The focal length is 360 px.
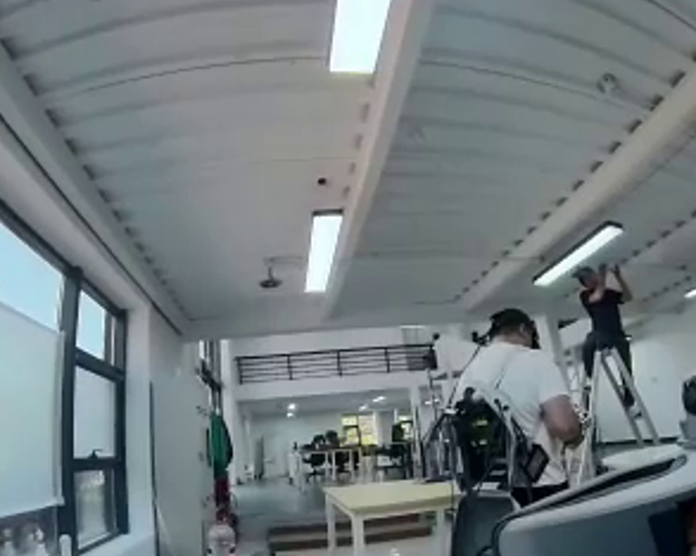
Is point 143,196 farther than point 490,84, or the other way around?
point 143,196

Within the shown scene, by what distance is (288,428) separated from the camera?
489.2cm

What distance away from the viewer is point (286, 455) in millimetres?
4704

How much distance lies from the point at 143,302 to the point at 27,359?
1.507 metres

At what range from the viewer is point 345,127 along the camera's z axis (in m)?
2.200

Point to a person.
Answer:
[526,386]

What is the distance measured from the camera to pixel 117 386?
268.3 cm

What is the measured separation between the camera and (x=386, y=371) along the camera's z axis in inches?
211.05

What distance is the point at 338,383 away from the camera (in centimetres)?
515.9

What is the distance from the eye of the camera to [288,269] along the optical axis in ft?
11.965

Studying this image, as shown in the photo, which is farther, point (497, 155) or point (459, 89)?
point (497, 155)

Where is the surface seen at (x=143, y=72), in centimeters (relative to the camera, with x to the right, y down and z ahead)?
(-93.0, -108.2, 157.5)

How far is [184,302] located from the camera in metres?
3.916

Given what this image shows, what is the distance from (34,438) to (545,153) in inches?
153.98

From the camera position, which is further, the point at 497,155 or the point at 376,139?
the point at 497,155

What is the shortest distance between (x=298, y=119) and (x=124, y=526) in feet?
11.176

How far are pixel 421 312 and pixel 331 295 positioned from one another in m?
1.528

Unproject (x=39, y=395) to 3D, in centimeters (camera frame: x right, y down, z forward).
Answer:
(-190.9, 62.7, 162.1)
